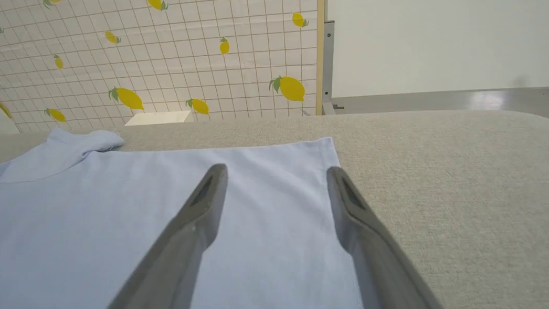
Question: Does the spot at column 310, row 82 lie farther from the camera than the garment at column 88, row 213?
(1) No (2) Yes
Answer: 2

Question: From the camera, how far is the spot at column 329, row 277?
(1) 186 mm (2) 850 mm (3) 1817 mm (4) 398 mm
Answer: 1

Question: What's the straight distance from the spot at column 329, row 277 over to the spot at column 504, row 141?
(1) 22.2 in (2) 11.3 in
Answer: 2

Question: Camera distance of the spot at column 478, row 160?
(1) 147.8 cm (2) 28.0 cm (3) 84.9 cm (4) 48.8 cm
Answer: 2

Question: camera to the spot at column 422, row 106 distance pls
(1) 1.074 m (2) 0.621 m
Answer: 1

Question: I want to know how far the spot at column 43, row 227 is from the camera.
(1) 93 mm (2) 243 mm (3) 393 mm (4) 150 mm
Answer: 2

